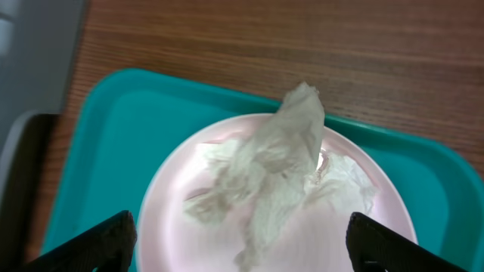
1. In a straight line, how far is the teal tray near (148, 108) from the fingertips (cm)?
15.7 centimeters
